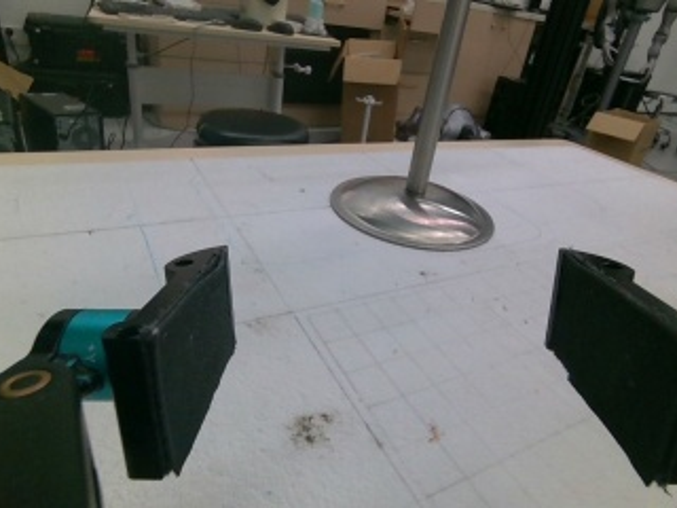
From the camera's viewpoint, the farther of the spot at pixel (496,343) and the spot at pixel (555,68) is the spot at pixel (555,68).
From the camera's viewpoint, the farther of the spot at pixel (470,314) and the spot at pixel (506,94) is the spot at pixel (506,94).
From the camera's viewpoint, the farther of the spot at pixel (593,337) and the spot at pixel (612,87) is the spot at pixel (612,87).
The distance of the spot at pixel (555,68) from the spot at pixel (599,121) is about 1.5 m.
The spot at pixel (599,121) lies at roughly 2.8 m from the camera.
